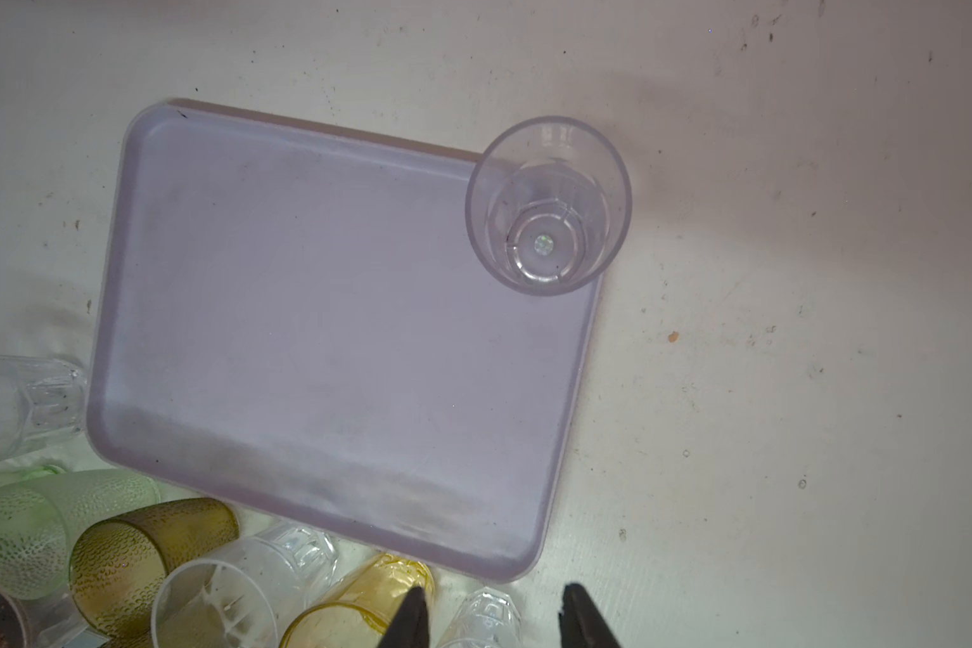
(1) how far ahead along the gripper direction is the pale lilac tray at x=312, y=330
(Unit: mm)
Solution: 244 millimeters
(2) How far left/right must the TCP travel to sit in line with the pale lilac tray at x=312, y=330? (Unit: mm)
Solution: Left by 132 millimeters
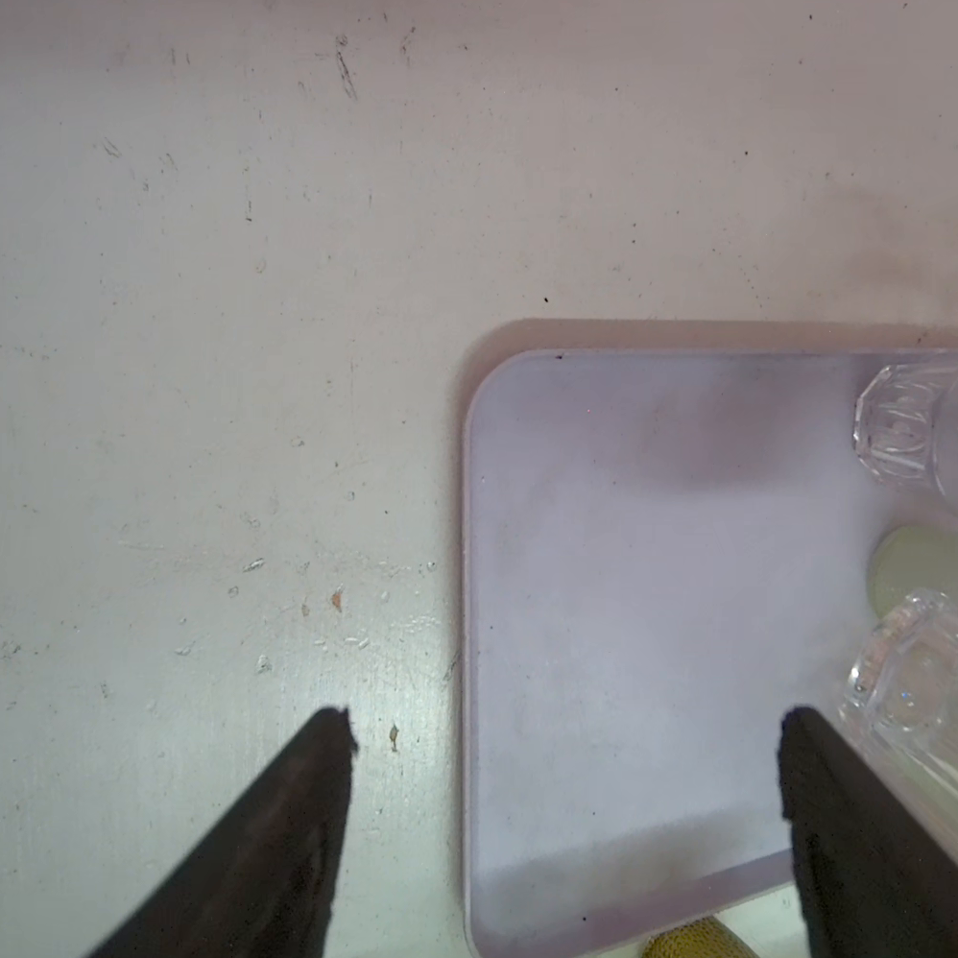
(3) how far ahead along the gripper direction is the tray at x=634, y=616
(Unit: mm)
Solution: 170 millimeters
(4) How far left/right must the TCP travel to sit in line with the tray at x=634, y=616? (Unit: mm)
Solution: Right by 37 millimeters
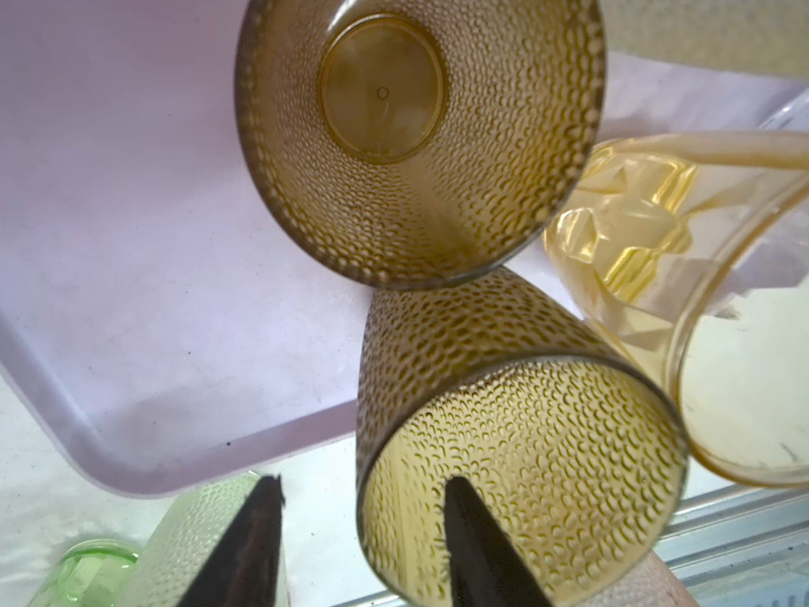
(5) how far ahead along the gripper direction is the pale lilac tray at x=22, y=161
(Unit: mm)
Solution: 94 millimeters
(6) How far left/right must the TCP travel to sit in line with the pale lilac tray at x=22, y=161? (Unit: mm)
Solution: Left by 120 millimeters
